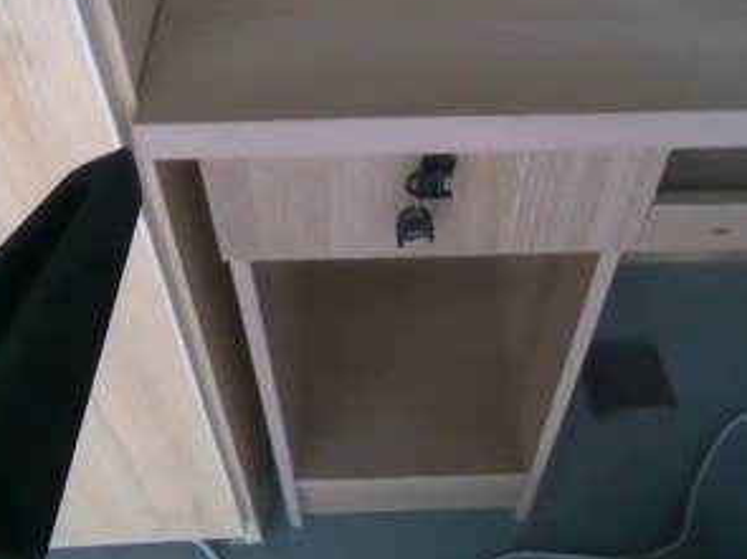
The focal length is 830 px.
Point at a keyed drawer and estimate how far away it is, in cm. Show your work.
Location: (545, 201)
Endpoints: (214, 210), (650, 200)
Size in the image = sqrt((650 - 214)^2 + (210 - 200)^2) = 436 px
True size: about 28.8 cm
Distance from the camera = focal length * true size / size in the image = 830 * 28.8 / 436 = 54.8 cm
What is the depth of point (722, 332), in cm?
116.0
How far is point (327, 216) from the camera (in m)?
0.54
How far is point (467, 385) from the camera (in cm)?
99.4
